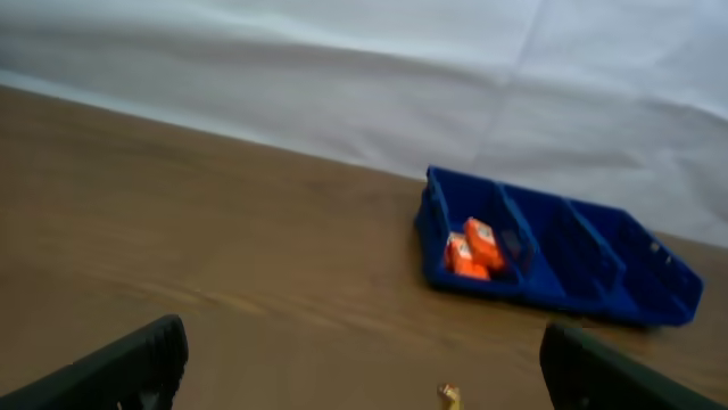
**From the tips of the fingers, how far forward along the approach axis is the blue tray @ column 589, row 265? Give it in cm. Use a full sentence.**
Along where the gripper points, the separation between its tips and the blue tray @ column 589, row 265 is 29.2 cm.

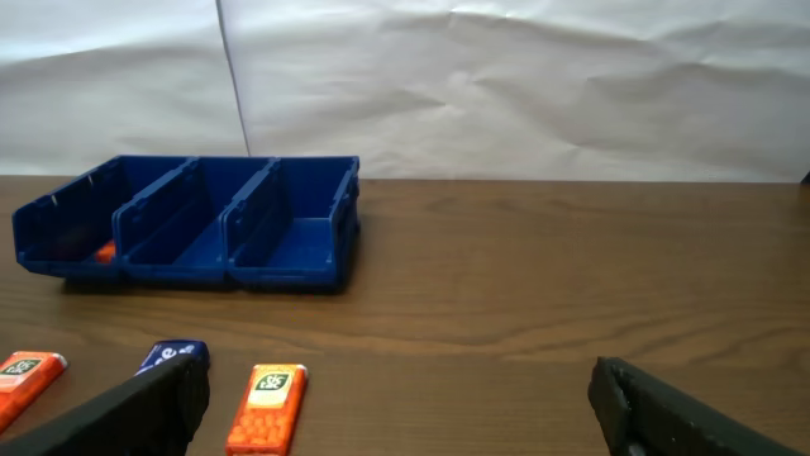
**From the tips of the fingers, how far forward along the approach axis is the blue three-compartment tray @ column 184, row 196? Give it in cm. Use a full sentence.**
Along where the gripper points, the separation between its tips and the blue three-compartment tray @ column 184, row 196 is 33.7 cm.

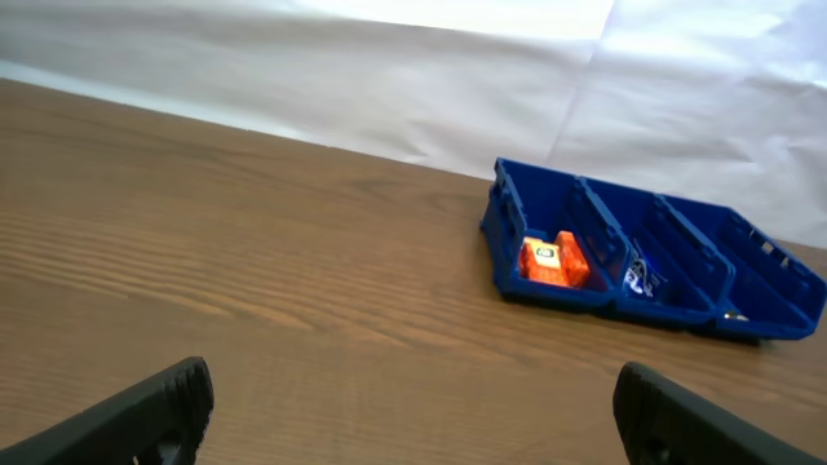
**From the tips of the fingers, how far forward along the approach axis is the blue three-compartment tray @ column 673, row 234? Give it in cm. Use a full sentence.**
Along where the gripper points, the separation between its tips and the blue three-compartment tray @ column 673, row 234 is 33.7 cm.

